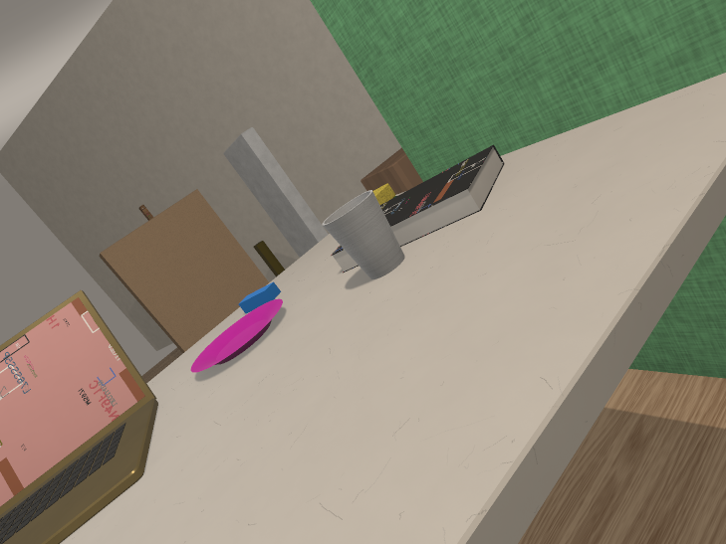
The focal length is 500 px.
Input: I'd like the distance from the camera to the plate at pixel (237, 336).
1. 31 inches
2. 53 inches
3. 91 inches
4. 156 inches
Output: 1.
Input: Distance from camera to the block at pixel (259, 297): does it exceed 80 inches?
1. Yes
2. No
Output: 2.
Input: Tell me the distance from the viewpoint to the cup at pixel (365, 235).
1. 23 inches
2. 33 inches
3. 12 inches
4. 17 inches
Output: 1.
